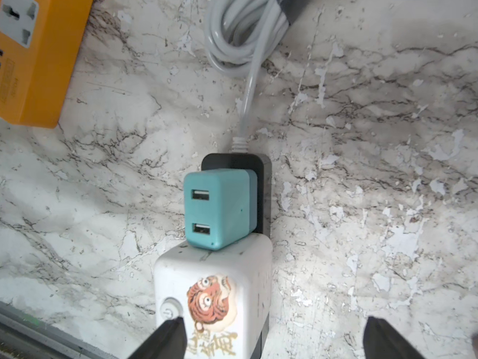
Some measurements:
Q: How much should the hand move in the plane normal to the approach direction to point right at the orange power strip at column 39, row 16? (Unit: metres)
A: 0.179 metres left, then 0.122 metres up
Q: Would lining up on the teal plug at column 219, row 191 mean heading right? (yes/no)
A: no
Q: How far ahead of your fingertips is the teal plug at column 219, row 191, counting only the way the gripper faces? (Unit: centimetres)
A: 5.9 centimetres
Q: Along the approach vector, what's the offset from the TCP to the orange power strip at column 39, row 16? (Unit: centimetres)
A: 16.2 centimetres
